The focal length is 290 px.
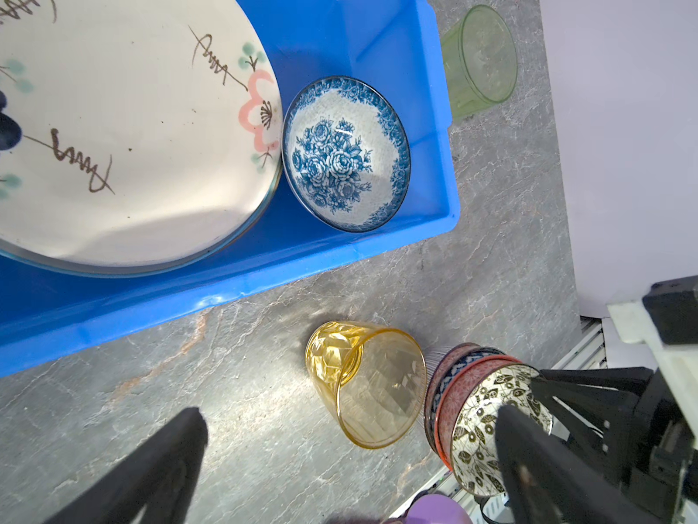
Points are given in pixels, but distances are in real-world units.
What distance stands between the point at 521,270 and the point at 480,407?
284 millimetres

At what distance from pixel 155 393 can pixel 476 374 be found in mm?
265

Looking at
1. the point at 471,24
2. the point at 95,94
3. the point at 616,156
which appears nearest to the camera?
the point at 95,94

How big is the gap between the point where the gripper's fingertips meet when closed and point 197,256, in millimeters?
154

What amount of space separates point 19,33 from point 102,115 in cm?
5.0

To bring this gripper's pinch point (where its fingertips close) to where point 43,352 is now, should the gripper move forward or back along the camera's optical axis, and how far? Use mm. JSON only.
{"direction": "forward", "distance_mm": 31}

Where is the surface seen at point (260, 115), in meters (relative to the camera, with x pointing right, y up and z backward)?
(-0.068, 0.105, -0.224)

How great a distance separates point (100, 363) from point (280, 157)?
0.632 feet

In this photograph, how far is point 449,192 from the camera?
243mm

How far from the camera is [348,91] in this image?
9.51 inches

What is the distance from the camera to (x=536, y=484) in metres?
0.08

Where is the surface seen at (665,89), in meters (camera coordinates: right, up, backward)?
(0.435, 0.222, -0.409)

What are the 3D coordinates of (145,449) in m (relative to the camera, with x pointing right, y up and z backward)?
(-0.051, -0.043, -0.073)

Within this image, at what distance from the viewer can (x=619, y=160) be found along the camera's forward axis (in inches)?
18.26

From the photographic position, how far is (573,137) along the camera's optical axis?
49.6 cm

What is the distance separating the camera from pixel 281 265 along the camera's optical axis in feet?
0.57

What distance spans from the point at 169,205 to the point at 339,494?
12.09 inches

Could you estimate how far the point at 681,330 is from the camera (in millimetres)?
176

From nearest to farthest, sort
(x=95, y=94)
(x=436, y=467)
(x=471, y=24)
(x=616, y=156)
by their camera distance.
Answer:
(x=95, y=94), (x=471, y=24), (x=436, y=467), (x=616, y=156)

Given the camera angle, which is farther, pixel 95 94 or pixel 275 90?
pixel 275 90

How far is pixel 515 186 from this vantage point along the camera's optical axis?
0.45 meters

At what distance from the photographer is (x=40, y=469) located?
198 millimetres

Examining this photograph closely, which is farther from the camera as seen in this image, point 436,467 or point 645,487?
point 436,467

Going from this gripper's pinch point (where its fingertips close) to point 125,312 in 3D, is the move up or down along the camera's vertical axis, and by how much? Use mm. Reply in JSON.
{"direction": "up", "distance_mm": 27}

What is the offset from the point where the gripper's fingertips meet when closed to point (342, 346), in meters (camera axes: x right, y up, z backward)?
(-0.003, -0.010, -0.132)

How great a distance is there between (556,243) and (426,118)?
1.338ft
